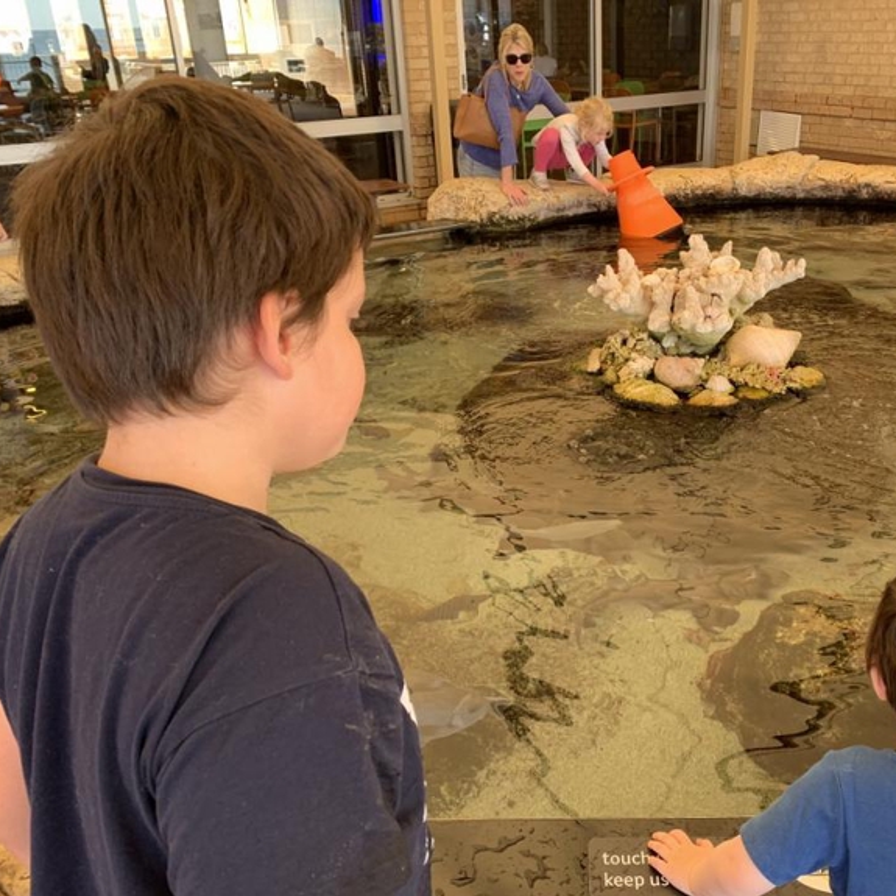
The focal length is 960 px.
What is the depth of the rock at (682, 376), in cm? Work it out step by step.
Edges: (653, 374), (703, 374)
Real size ~ 22.2 cm
Size in pixels = 703 - 653 = 50 px
Distance from the camera = focal length * real size / size in pixels = 960 * 22.2 / 50 = 426.2 cm
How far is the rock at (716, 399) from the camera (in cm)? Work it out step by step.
Edges: (689, 398), (738, 400)
Real size ~ 21.2 cm
Size in pixels = sqrt((738 - 689)**2 + (400 - 398)**2) = 49 px
Distance from the camera = focal length * real size / size in pixels = 960 * 21.2 / 49 = 415.3 cm
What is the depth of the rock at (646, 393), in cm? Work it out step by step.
Edges: (611, 388), (680, 398)
Real size ~ 29.9 cm
Size in pixels = sqrt((680 - 611)**2 + (398 - 388)**2) = 70 px
Distance from the camera = focal length * real size / size in pixels = 960 * 29.9 / 70 = 410.1 cm
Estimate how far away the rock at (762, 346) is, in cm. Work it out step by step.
Edges: (725, 342), (796, 350)
Real size ~ 31.9 cm
Size in pixels = sqrt((796 - 725)**2 + (350 - 342)**2) = 71 px
Distance from the camera = focal length * real size / size in pixels = 960 * 31.9 / 71 = 431.3 cm
